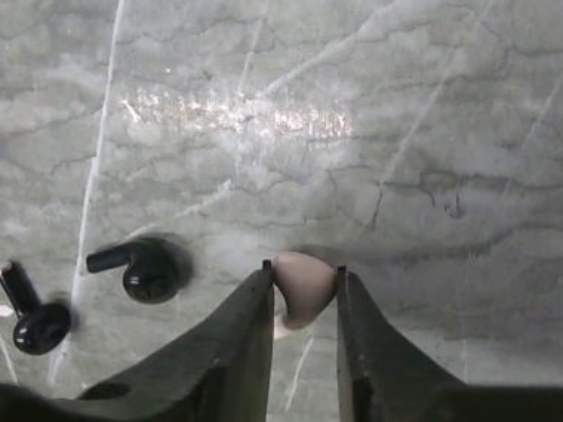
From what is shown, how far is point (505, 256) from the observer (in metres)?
0.13

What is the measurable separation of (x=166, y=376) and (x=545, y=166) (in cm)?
8.9

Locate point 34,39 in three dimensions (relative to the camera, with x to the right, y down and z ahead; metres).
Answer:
(-0.064, -0.045, 0.155)

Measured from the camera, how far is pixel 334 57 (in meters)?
0.13

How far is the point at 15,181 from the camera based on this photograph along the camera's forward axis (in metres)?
0.18

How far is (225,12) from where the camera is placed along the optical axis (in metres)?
0.13

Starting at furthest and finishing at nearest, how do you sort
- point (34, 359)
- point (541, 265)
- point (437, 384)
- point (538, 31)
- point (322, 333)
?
1. point (34, 359)
2. point (322, 333)
3. point (541, 265)
4. point (538, 31)
5. point (437, 384)

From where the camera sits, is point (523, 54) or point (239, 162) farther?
point (239, 162)

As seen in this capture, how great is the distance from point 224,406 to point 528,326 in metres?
0.09

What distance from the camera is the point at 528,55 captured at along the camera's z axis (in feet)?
0.37

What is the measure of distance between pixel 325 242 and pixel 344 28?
53 mm

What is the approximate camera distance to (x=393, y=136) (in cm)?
13.1

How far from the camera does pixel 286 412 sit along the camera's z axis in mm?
181

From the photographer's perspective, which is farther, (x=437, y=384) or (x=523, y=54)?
(x=523, y=54)

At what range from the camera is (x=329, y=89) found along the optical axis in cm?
13.2

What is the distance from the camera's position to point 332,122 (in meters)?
0.14

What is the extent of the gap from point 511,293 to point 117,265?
0.361 feet

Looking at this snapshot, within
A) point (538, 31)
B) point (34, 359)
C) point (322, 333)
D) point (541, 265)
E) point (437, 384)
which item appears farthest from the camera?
point (34, 359)

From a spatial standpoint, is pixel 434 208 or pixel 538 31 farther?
pixel 434 208

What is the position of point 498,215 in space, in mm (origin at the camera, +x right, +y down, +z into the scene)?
(50, 1, 130)

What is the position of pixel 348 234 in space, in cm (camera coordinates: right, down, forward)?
(1.7, 0.6, 14.6)

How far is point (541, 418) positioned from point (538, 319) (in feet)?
0.38

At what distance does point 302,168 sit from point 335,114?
0.02 meters
